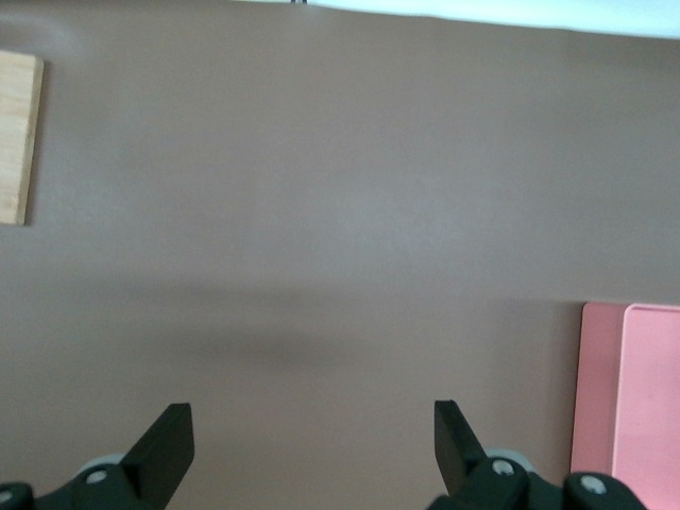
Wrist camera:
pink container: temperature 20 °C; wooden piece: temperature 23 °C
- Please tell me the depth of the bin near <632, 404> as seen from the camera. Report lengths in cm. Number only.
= 59.0
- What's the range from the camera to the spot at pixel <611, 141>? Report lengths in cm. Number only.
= 59.5
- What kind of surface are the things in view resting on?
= They are on a smooth, plain grey-brown surface.
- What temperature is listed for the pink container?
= 20 °C
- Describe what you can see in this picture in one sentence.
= Your open black gripper fingers are over a mostly empty grey-brown surface, with a pink plastic container at the lower right, part of a pale wooden piece at the left edge and a bright whitish area along the top.
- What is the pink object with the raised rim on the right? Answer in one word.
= Bin
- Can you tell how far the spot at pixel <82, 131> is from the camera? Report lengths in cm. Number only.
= 59.0
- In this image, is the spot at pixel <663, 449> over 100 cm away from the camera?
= Nope
